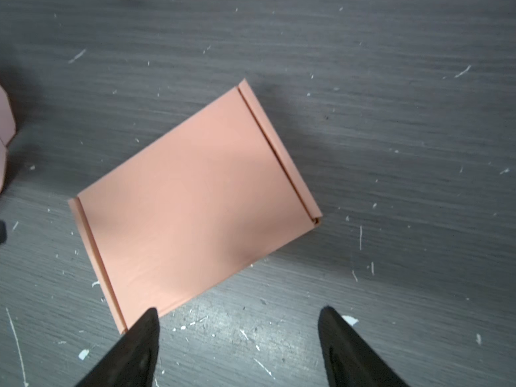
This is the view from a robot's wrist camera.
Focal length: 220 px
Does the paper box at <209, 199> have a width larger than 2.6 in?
yes
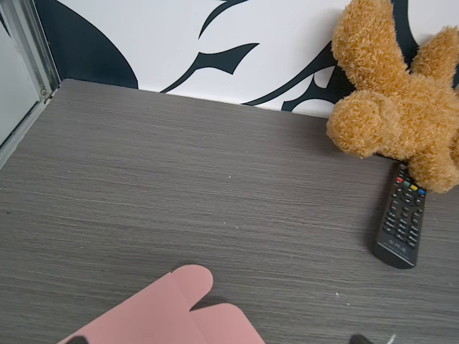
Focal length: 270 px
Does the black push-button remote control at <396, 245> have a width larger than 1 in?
yes
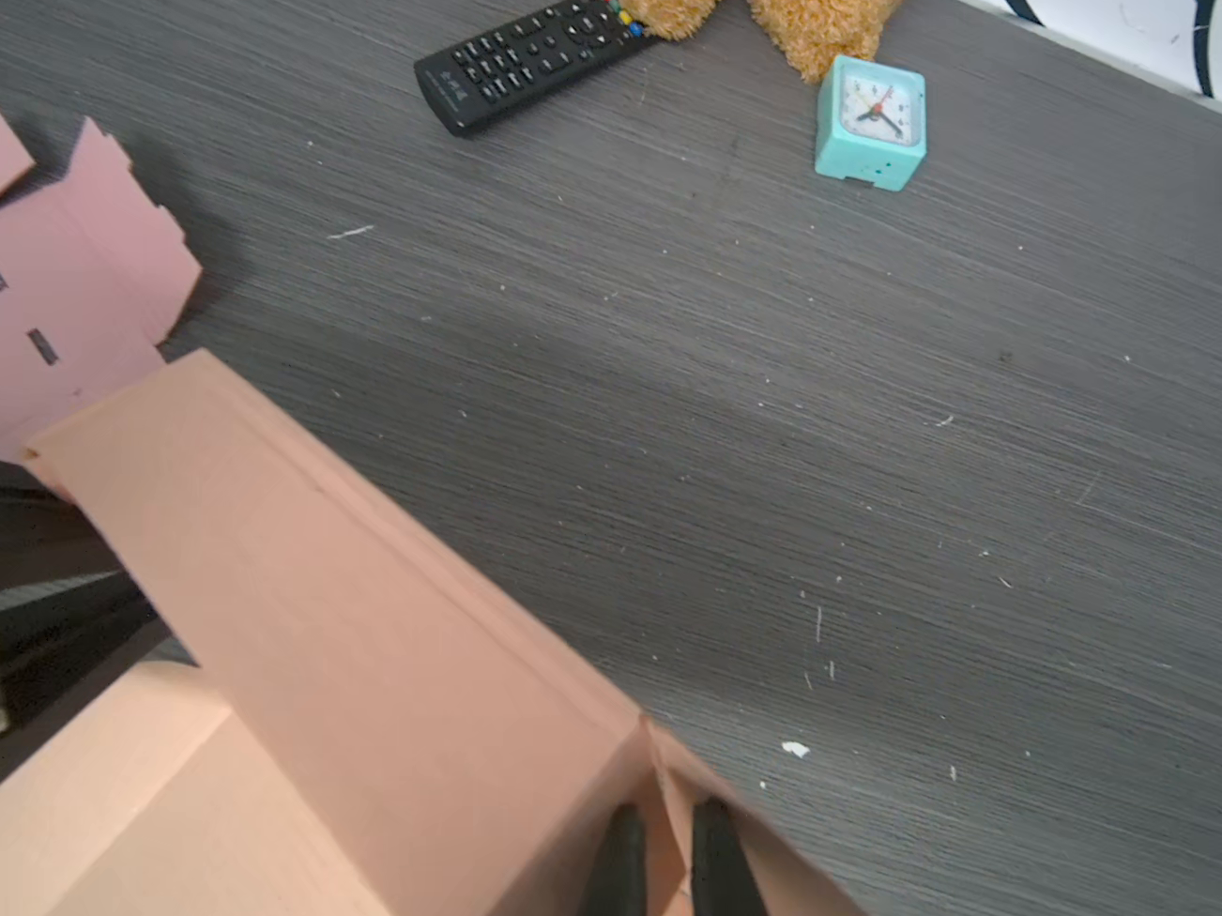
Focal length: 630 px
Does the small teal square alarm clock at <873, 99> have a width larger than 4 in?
no
